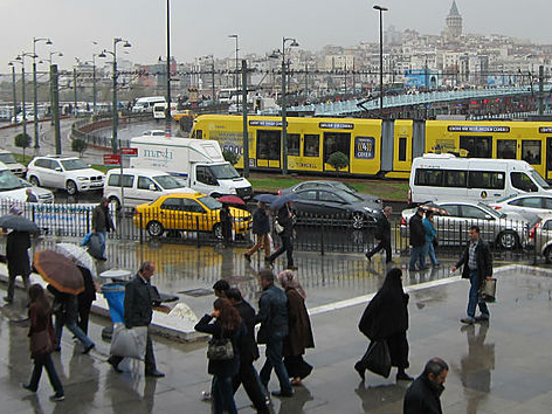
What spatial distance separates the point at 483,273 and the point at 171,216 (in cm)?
1131

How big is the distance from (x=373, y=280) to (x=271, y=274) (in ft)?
24.9

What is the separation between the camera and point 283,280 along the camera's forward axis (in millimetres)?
9857

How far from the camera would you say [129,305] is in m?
10.4

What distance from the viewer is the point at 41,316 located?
370 inches

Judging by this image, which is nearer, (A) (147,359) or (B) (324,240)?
(A) (147,359)

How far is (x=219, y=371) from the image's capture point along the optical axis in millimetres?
8376

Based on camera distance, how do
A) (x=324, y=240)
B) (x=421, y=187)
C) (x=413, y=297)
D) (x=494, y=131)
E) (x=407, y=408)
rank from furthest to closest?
(x=494, y=131) > (x=421, y=187) > (x=324, y=240) > (x=413, y=297) > (x=407, y=408)

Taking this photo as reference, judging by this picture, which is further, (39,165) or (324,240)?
(39,165)

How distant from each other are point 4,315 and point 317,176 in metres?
23.8

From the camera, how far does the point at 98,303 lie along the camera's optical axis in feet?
46.2

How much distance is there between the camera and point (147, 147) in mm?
31253

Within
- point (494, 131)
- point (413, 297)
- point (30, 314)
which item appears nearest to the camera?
point (30, 314)

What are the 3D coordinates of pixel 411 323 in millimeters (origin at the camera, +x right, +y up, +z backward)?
(2134, -1830, -13283)

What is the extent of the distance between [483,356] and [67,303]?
5659 mm

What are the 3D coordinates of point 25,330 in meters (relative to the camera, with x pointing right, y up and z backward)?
(-3.78, -1.85, -12.95)

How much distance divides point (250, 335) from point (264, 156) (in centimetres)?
2950

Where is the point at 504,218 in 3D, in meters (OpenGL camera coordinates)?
(5.65, -0.28, -20.59)

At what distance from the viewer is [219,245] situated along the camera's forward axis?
21.7 metres

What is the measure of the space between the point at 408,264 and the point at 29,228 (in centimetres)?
788

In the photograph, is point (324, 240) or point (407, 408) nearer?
point (407, 408)

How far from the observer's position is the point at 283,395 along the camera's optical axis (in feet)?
32.1

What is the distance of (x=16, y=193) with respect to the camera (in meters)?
26.0
